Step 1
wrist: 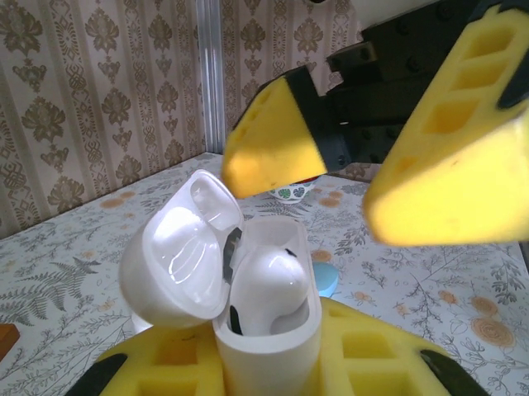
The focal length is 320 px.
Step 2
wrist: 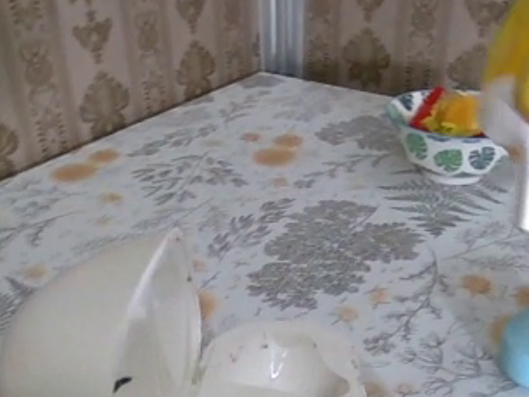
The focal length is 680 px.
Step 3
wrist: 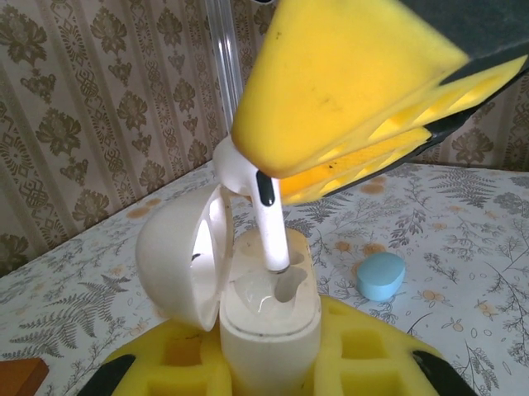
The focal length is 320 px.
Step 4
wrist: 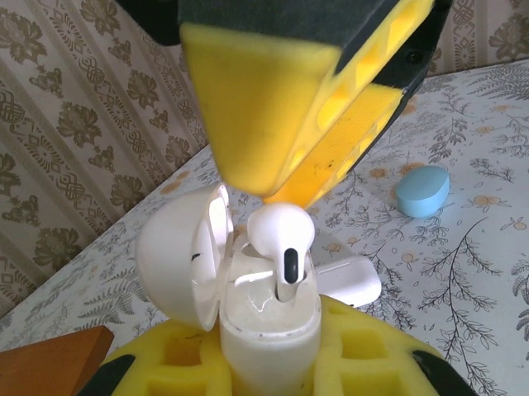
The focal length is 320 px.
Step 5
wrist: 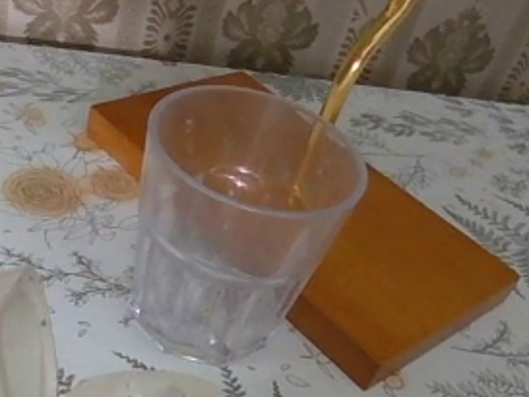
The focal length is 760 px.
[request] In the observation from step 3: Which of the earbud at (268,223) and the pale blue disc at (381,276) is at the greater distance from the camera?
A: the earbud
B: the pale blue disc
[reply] B
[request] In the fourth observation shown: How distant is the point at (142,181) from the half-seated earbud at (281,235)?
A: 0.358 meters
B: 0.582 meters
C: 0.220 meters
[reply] B
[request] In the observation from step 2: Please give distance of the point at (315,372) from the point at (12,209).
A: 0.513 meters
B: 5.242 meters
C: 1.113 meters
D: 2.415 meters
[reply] A
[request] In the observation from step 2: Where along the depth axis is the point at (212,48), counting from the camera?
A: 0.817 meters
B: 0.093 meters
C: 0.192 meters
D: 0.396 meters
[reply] A
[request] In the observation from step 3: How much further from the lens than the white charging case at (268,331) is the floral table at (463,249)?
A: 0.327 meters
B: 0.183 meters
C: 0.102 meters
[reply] A
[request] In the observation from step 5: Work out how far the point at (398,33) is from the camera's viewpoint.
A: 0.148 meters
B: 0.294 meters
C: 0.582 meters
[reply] C
